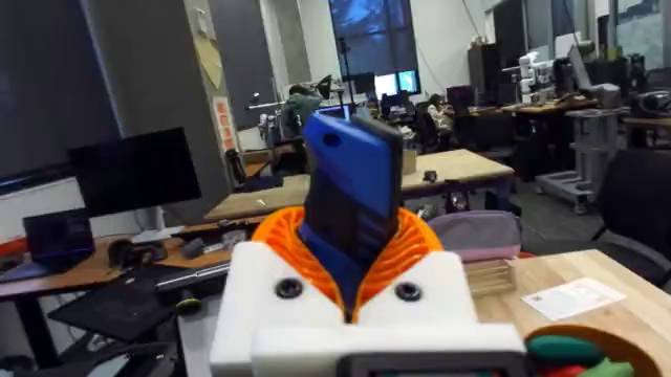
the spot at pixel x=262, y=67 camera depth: 5795 mm
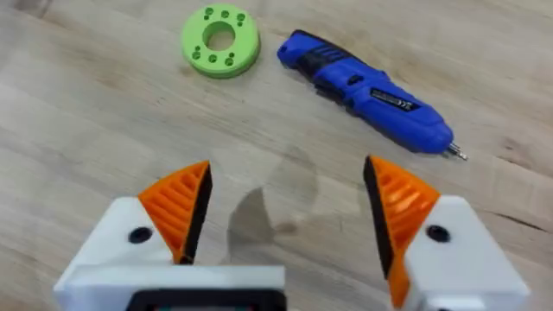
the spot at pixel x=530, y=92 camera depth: 365 mm
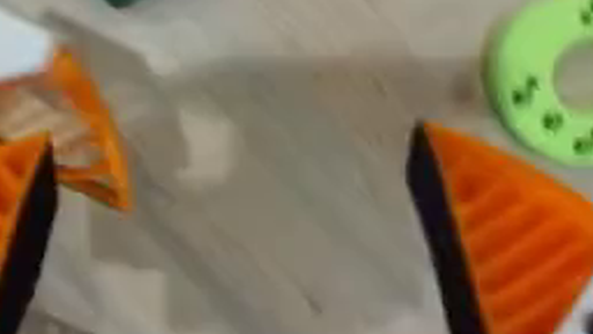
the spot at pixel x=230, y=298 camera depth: 436 mm
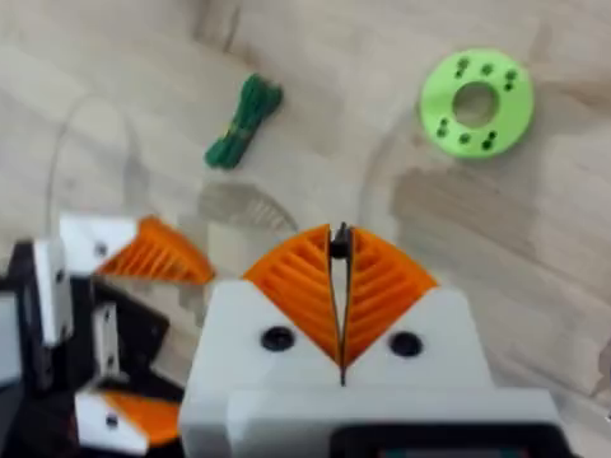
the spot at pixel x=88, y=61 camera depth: 481 mm
